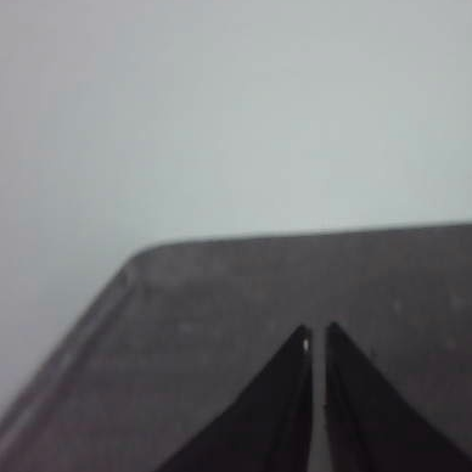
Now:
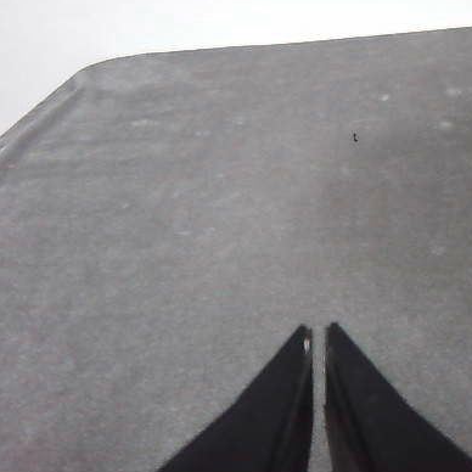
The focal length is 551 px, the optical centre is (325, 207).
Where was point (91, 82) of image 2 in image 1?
[141, 273]
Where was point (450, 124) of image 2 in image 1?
[455, 343]
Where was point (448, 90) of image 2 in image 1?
[453, 302]
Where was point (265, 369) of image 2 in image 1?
on the gripper
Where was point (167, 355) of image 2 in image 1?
out of view
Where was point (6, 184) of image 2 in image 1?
[74, 400]
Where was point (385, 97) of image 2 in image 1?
[397, 306]
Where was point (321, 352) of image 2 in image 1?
on the gripper
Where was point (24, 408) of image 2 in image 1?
out of view
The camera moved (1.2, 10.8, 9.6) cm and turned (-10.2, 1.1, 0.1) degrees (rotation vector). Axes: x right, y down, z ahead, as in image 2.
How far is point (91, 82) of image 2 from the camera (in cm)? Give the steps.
In image 1: (141, 273)
Lens distortion: small
With the camera's turn undone = (141, 273) rotated by (10.2, -1.1, -0.1) degrees = (130, 175)
Disparity in y = 175 - 82 = 93 px
Pixels from centre = 175 - 207 = -32 px
Depth = (focal length * move down - pixels from centre * move ahead) / disparity = (551 * 10.8 - (-32) * 9.6) / 93 = (5950.8 - (-307.2)) / 93 = 6258 / 93 = 67.3 cm
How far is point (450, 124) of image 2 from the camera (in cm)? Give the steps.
In image 1: (455, 343)
Lens distortion: small
With the camera's turn undone = (455, 343) rotated by (10.2, -1.1, -0.1) degrees = (441, 242)
Disparity in y = 242 - 124 = 118 px
Pixels from centre = 242 - 207 = 35 px
Depth = (focal length * move down - pixels from centre * move ahead) / disparity = (551 * 10.8 - 35 * 9.6) / 118 = (5950.8 - 336) / 118 = 5614.8 / 118 = 47.6 cm
